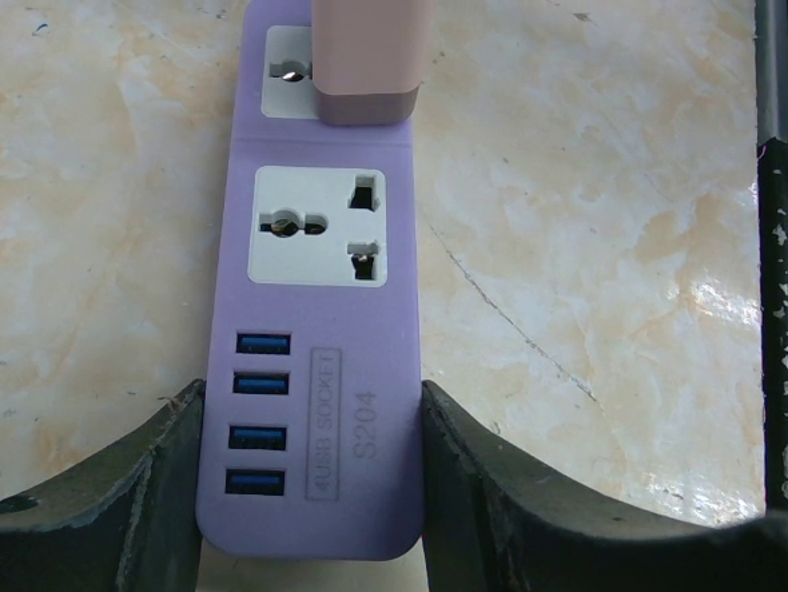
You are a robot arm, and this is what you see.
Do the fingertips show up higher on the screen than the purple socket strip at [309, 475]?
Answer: yes
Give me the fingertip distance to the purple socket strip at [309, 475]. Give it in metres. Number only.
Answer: 0.029
